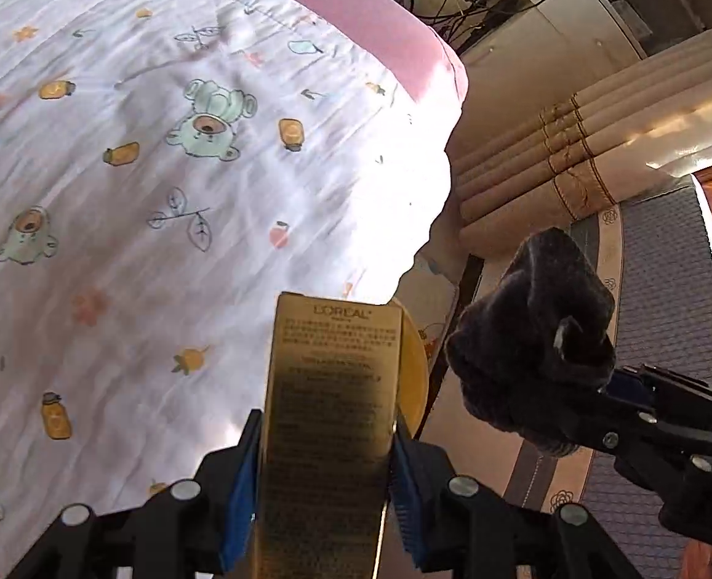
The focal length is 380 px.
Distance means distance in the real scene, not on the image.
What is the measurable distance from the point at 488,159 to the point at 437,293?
40.3 centimetres

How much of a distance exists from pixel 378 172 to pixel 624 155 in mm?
672

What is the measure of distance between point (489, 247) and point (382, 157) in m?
0.798

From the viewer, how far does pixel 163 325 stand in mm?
163

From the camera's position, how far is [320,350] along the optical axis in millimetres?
101

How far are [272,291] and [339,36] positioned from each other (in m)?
0.225

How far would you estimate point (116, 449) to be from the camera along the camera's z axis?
0.140 meters

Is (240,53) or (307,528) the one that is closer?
(307,528)

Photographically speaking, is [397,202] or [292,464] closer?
[292,464]

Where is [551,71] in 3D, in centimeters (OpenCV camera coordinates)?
(50.8, -56.5, 75.6)

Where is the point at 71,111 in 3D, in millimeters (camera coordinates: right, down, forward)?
(-164, -112, 159)

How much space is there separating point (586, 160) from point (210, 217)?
80.4 cm

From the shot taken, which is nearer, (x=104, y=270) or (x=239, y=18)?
(x=104, y=270)

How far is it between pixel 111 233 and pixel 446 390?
0.806 m

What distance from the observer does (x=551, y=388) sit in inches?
4.28

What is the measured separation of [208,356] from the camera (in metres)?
0.171

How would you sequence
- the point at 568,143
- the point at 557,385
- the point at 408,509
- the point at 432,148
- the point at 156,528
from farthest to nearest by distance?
the point at 568,143 → the point at 432,148 → the point at 557,385 → the point at 408,509 → the point at 156,528

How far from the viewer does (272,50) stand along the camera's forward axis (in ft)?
0.740

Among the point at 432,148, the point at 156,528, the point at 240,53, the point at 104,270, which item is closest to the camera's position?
the point at 156,528

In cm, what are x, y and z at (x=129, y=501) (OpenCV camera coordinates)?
(-10.8, 10.1, 13.6)

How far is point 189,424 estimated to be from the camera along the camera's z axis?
0.162 metres

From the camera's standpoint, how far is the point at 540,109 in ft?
2.806

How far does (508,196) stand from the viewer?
0.882 meters
